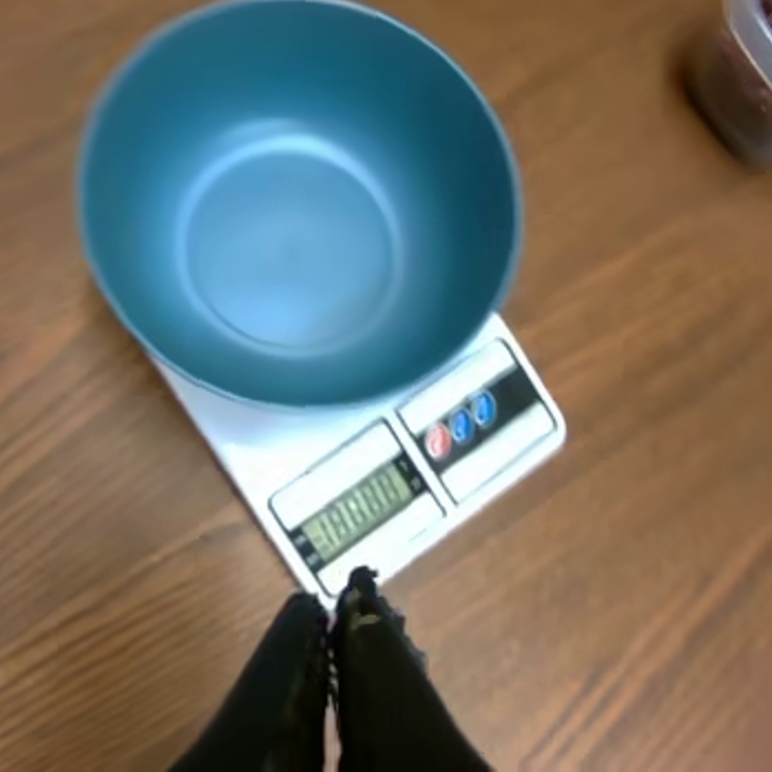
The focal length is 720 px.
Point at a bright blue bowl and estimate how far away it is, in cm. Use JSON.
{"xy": [304, 204], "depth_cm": 33.3}
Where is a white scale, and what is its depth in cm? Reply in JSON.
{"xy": [363, 481], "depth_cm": 33.2}
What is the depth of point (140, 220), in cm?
29.8
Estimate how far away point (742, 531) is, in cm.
38.0
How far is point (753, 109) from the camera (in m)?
0.388
